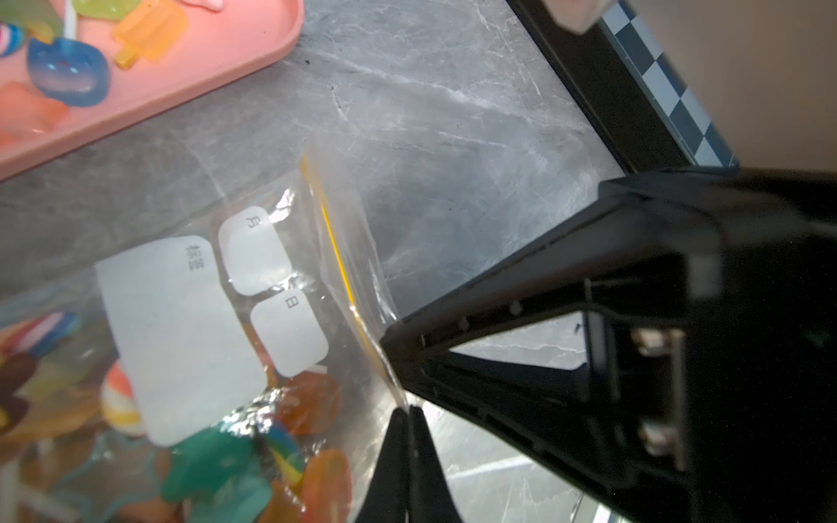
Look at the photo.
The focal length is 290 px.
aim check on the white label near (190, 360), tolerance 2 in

No

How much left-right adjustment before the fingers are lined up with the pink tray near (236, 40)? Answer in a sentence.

The lateral shift required before the jaws line up with the pink tray is 3 in to the left.

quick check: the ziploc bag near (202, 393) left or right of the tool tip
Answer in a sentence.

The ziploc bag is positioned to the gripper's left.

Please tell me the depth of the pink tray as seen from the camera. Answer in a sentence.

Relative to the camera, the pink tray sits at a depth of 5 in.

